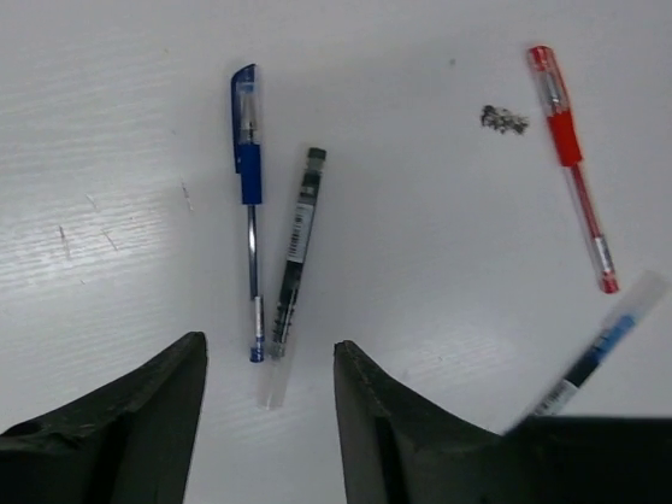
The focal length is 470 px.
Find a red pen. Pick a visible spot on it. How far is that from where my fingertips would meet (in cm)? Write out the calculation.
Where the fingertips would meet: pixel (267, 346), depth: about 14.9 cm
Red pen: pixel (544, 66), depth: about 24.5 cm
Ahead = object depth - fingertip depth = 24.5 - 14.9 = 9.6 cm
Right of the fingertips: about 14.1 cm
Down from the fingertips: about -13.5 cm
Total distance = sqrt(ahead^2 + right^2 + down^2) = sqrt(9.6^2 + 14.1^2 + (-13.5)^2) = 21.8 cm
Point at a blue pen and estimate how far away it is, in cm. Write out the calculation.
Location: (245, 78)
Edge pixels: (242, 69), (258, 361)
Size in the image = sqrt((258 - 242)^2 + (361 - 69)^2) = 292 px
True size: about 14.6 cm
Depth = focal length * true size / size in the image = 470 * 14.6 / 292 = 23.5 cm
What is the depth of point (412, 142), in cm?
24.8
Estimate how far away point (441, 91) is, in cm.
24.5
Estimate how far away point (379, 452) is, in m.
0.074
